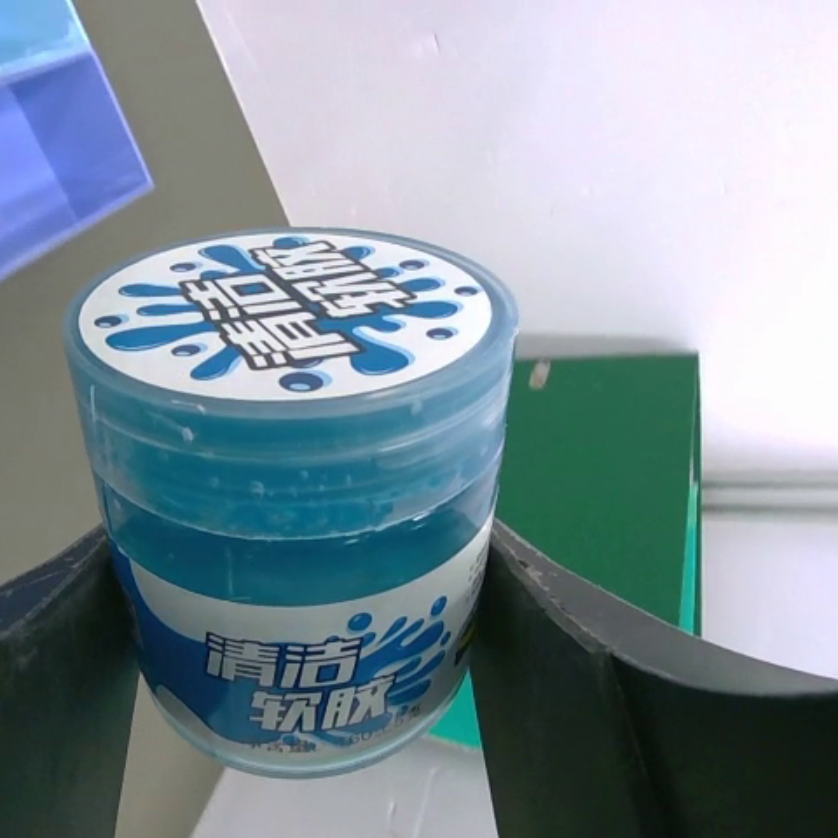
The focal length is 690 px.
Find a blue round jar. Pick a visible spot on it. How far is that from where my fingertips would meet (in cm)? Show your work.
Where the fingertips would meet: at (309, 517), depth: about 14.9 cm
Blue round jar: at (292, 437), depth: about 7.7 cm
Forward = object depth - fingertip depth = 7.7 - 14.9 = -7.2 cm
Right of the fingertips: about 0.0 cm
Down from the fingertips: about -1.9 cm
Distance = sqrt(forward^2 + right^2 + down^2) = sqrt((-7.2)^2 + 0.0^2 + (-1.9)^2) = 7.4 cm
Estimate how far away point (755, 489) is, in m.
0.584
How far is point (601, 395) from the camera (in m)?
0.523
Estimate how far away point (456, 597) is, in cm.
10.4
